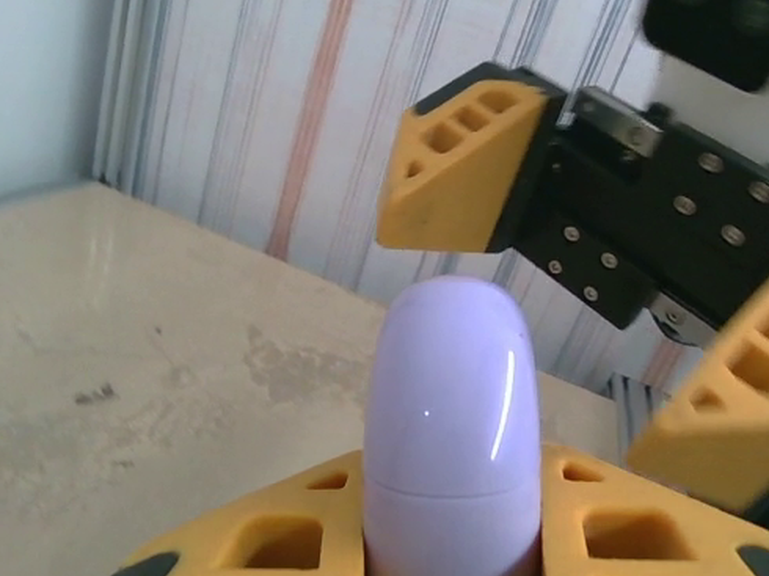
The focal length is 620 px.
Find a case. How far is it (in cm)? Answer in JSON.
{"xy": [449, 415], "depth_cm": 6.3}
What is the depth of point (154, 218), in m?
0.752
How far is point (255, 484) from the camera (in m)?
0.444
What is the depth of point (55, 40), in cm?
75.3
